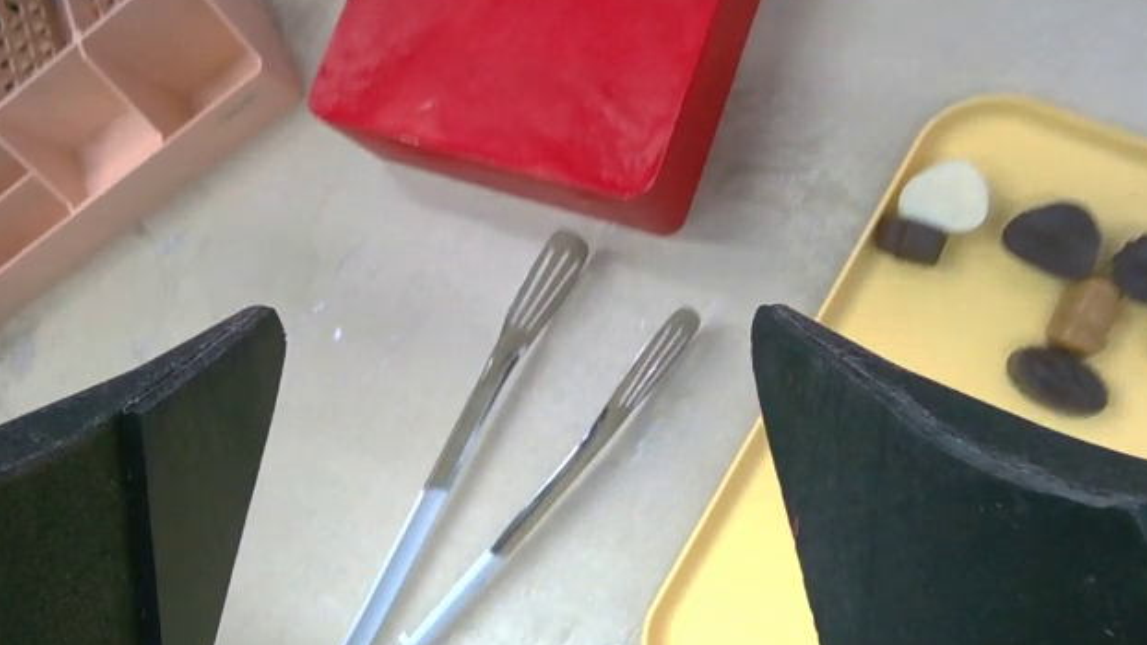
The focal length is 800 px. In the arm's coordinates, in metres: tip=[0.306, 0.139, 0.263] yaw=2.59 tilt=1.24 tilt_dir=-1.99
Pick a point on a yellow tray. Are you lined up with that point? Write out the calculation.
Yellow tray: pixel (742, 575)
Where the gripper would land if lowered straight down: (725, 427)
Error right in the picture: about 0.002 m
Error up in the picture: about -0.064 m
Picture right, in the arm's axes = (cos(yaw), sin(yaw)) = (cos(2.59), sin(2.59)) = (-0.852, 0.524)
Picture up, in the arm's axes = (-sin(yaw), cos(yaw)) = (-0.524, -0.852)
Move = error right * picture right + error up * picture up = 0.002 * (-0.852, 0.524) + (-0.064) * (-0.524, -0.852) = (0.032, 0.056) m
Goal = tip + move = (0.306, 0.139) + (0.032, 0.056) = (0.338, 0.195) m
Distance to move = sqrt(0.032^2 + 0.056^2) = 0.064 m
Lined up (within 0.02 m)? 0.064 >= 0.02, so no
